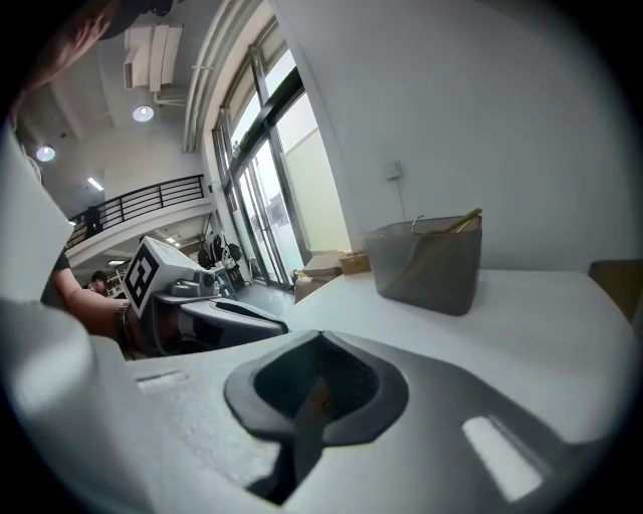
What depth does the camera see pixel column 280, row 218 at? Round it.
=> Around 2.2 metres.
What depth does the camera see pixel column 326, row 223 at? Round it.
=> Around 1.6 metres.
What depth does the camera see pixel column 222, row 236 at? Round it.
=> Around 3.4 metres.
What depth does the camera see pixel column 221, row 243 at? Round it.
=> Around 3.4 metres.
